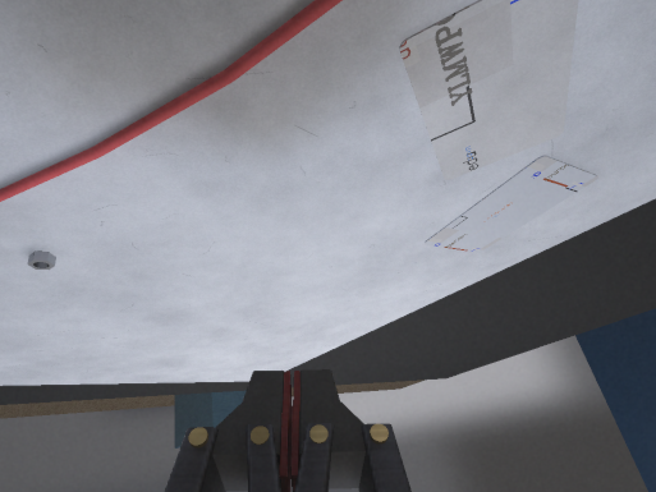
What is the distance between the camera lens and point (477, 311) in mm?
426

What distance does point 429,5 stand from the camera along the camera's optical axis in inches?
4.77

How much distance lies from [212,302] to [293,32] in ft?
0.674

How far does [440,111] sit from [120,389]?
456 millimetres

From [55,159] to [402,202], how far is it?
0.500 feet

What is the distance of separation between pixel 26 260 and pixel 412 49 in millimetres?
199

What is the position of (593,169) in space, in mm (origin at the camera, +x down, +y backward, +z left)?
(-40, -217, -141)

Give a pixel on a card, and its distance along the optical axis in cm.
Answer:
(498, 69), 14.6 cm

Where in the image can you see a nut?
[41,260]

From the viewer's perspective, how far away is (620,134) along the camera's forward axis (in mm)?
195

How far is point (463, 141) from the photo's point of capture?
0.579 ft

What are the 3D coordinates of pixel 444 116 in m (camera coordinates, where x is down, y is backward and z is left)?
(-0.051, -0.161, -0.046)

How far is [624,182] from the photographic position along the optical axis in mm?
235

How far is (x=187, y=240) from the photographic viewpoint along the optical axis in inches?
8.16

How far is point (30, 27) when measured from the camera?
0.106 m

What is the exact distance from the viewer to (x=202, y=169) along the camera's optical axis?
6.44 inches
